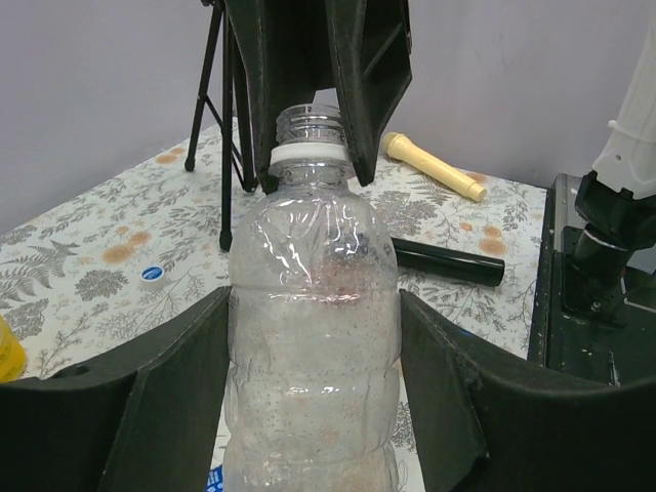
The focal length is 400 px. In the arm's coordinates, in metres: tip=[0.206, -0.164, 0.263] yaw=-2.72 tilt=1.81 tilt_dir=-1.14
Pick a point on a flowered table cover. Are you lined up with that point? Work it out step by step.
Flowered table cover: pixel (74, 302)
Going straight down, the gripper lands at: (316, 298)
Offset right in the image ~ -0.291 m
Offset up in the image ~ 0.230 m
Image right, in the arm's axes = (cos(yaw), sin(yaw)) = (cos(-2.72), sin(-2.72)) = (-0.912, -0.409)
Image up, in the arm's axes = (-sin(yaw), cos(yaw)) = (0.409, -0.912)
Move = offset right * image right + offset up * image up = -0.291 * (-0.912, -0.409) + 0.230 * (0.409, -0.912) = (0.359, -0.091) m
Goal = tip + move = (0.206, -0.164) + (0.359, -0.091) = (0.565, -0.255) m
Distance to move = sqrt(0.359**2 + (-0.091)**2) = 0.370 m
Lined up (within 0.02 m)? 0.370 >= 0.02, so no
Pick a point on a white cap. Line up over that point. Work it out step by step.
White cap: pixel (154, 276)
Going straight down, the gripper lands at: (316, 298)
Offset right in the image ~ -0.205 m
Offset up in the image ~ 0.267 m
Image right, in the arm's axes = (cos(yaw), sin(yaw)) = (cos(-2.72), sin(-2.72)) = (-0.912, -0.409)
Image up, in the arm's axes = (-sin(yaw), cos(yaw)) = (0.409, -0.912)
Move = offset right * image right + offset up * image up = -0.205 * (-0.912, -0.409) + 0.267 * (0.409, -0.912) = (0.296, -0.160) m
Goal = tip + move = (0.206, -0.164) + (0.296, -0.160) = (0.502, -0.324) m
Distance to move = sqrt(0.296**2 + (-0.160)**2) = 0.336 m
Lined up before the move (within 0.02 m)? 0.336 >= 0.02, so no
